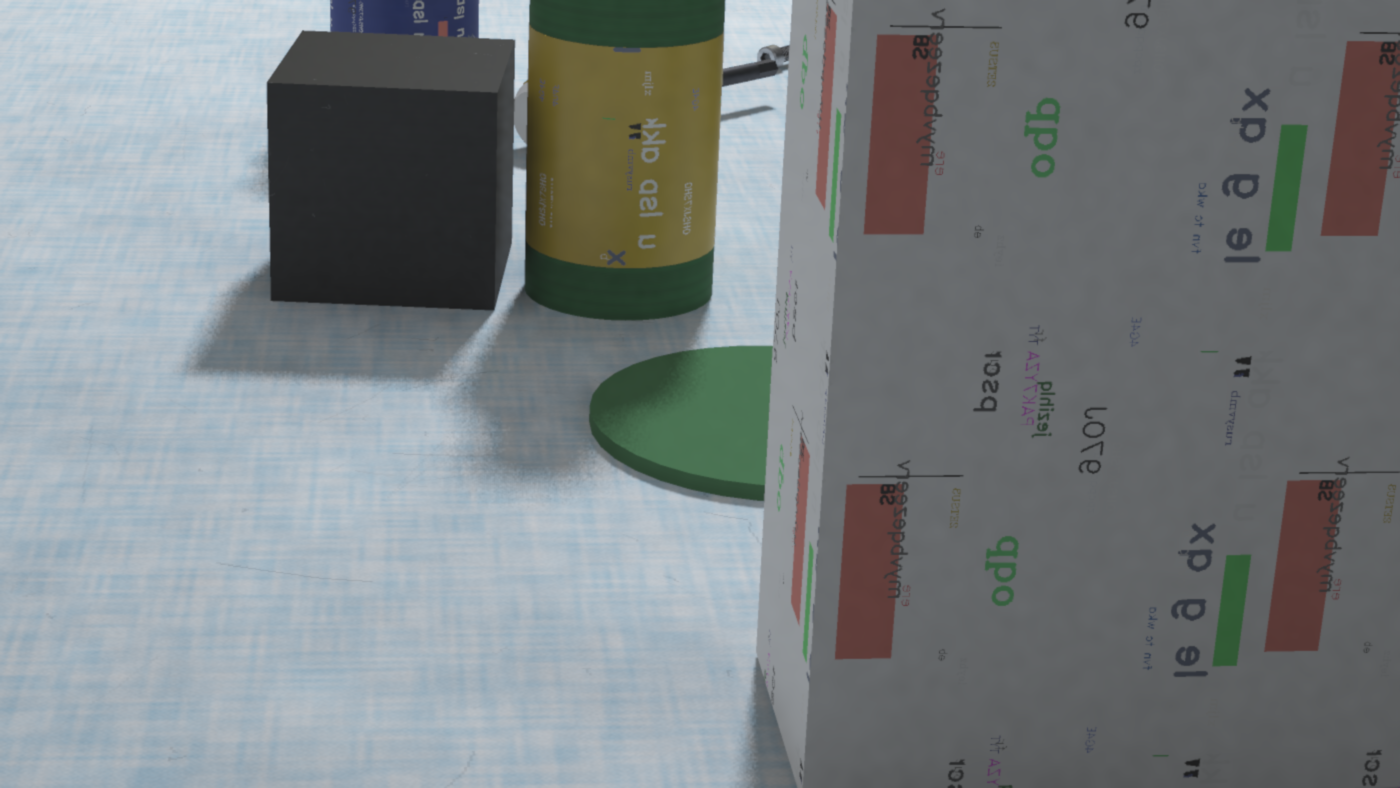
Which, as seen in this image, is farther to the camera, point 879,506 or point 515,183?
point 515,183

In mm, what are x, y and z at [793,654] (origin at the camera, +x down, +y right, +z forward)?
(47, 17, 460)

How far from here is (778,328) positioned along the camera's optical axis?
0.48 m

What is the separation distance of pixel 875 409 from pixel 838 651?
45 mm

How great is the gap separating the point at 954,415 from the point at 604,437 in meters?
0.18

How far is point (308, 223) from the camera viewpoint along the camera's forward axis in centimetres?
68.3

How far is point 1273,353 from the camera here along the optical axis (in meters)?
0.43

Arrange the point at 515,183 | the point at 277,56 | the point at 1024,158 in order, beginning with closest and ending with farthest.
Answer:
the point at 1024,158 < the point at 515,183 < the point at 277,56

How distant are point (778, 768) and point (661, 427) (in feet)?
0.51

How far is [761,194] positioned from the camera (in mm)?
805

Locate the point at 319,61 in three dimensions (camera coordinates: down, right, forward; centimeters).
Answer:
(-9.1, -10.4, 69.3)

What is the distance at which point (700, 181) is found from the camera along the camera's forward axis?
0.69 m

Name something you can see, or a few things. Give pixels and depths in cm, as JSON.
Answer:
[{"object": "cube", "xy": [391, 170], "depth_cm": 67.8}]

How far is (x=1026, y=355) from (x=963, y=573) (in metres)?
0.04

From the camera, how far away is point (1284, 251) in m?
0.42

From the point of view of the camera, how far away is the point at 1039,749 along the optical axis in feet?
1.49

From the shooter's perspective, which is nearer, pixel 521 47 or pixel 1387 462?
pixel 1387 462

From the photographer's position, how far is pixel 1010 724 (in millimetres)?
451
